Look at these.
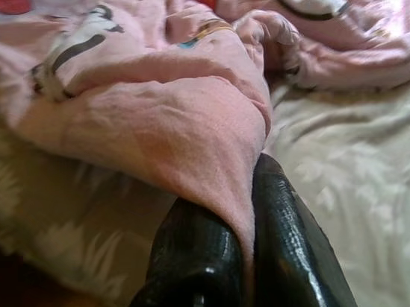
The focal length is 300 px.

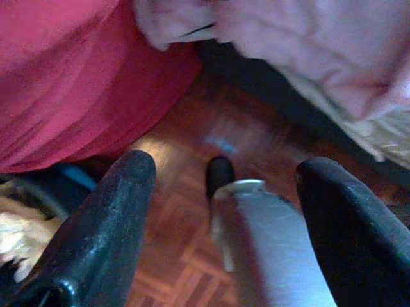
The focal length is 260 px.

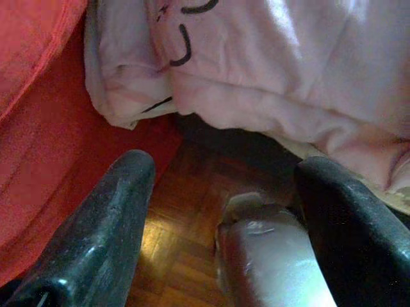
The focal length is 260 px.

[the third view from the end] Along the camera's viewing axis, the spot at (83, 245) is 349 millimetres out.
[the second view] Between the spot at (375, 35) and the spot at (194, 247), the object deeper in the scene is the spot at (194, 247).
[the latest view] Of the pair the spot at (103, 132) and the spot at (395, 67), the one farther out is the spot at (103, 132).
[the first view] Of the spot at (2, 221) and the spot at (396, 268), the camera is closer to the spot at (396, 268).
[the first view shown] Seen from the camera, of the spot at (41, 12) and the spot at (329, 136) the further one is the spot at (41, 12).
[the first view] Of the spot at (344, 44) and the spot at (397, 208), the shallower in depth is the spot at (397, 208).
